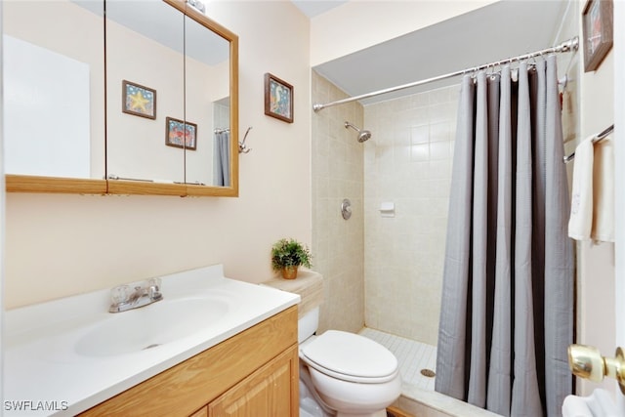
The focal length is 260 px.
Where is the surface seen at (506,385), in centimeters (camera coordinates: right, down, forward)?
(96, 88, 131)

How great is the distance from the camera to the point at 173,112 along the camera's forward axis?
107 cm

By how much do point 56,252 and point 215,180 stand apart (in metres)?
0.59

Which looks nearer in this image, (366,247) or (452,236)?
(452,236)

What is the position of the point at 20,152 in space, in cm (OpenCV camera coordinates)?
(-80, -15, 72)

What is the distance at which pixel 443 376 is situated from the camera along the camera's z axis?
148 centimetres

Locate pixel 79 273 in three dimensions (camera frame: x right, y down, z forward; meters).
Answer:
(-0.76, 0.21, 0.86)

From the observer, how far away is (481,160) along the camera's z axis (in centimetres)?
140

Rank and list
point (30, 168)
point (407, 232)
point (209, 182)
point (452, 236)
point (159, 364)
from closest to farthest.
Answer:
point (159, 364)
point (30, 168)
point (209, 182)
point (452, 236)
point (407, 232)

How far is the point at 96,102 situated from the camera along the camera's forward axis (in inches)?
34.0

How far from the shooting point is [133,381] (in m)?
0.56

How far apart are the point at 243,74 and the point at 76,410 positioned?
4.64ft

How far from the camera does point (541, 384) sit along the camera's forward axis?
131cm

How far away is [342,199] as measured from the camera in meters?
2.20

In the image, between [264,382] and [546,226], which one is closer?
[264,382]

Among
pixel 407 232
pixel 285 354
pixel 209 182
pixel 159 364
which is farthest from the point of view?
pixel 407 232

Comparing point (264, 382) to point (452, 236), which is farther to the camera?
point (452, 236)

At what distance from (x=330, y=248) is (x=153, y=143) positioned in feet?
4.55

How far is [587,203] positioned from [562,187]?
0.61 metres

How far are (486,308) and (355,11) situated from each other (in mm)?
1930

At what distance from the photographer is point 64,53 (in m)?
0.81

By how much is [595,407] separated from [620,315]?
354 mm

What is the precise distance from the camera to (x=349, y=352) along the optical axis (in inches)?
52.9
